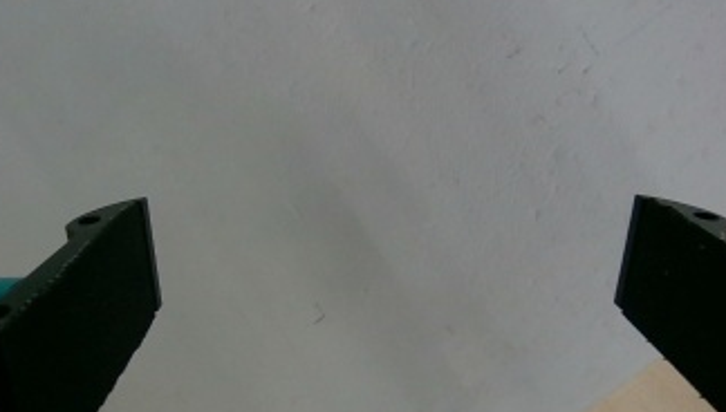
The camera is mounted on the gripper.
3D distance between the spot at x=115, y=106 and the spot at x=556, y=99 (cm) = 17
straight-line distance the spot at x=151, y=375 to the spot at x=397, y=345 (cm) = 10
depth to the spot at x=395, y=267 (cm) = 20
est. distance the spot at x=350, y=370 to the spot at x=236, y=209 (cm) = 8
distance camera to the spot at x=151, y=375 (cm) = 19
